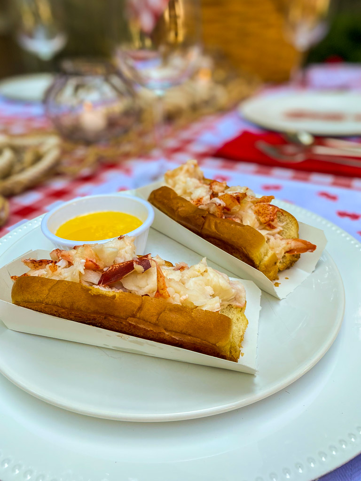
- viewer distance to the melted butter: 387 millimeters
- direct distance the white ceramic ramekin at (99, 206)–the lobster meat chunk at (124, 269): 113 millimeters
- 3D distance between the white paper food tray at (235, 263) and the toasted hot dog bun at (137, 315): 85 millimeters
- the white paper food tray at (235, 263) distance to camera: 349 millimeters
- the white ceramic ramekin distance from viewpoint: 407 millimeters
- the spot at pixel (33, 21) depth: 798 millimeters
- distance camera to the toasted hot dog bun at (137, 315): 297 millimeters
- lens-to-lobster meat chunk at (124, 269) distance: 308 millimeters
